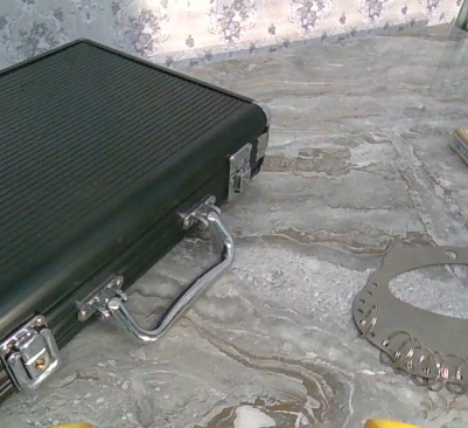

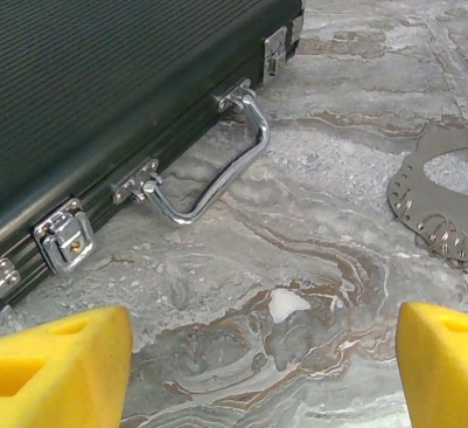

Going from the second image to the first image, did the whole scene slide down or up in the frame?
Down
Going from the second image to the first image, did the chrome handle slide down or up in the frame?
Down
